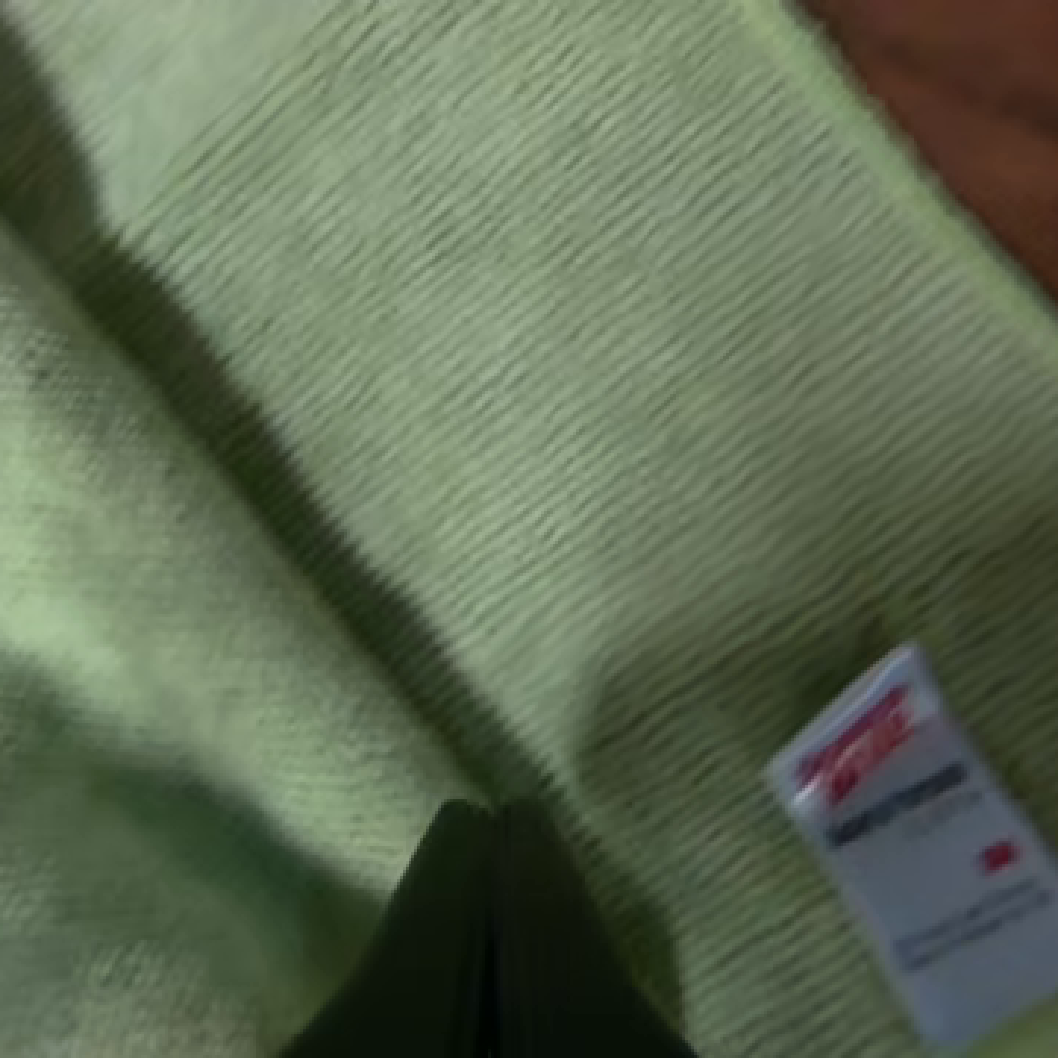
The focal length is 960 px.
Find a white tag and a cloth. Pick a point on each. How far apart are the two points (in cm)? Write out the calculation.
White tag: at (965, 897), depth ≈ 10.8 cm
Cloth: at (292, 415), depth ≈ 12.2 cm
Gap in the image plane ≈ 9.8 cm
Depth gap = 12.2 − 10.8 = 1.4 cm
Straight-line distance = √(gap in the image plane² + depth gap²) = √(9.8² + 1.4²) = 9.9 cm
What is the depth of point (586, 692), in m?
0.12
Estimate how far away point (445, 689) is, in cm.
11.9
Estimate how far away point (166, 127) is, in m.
0.12
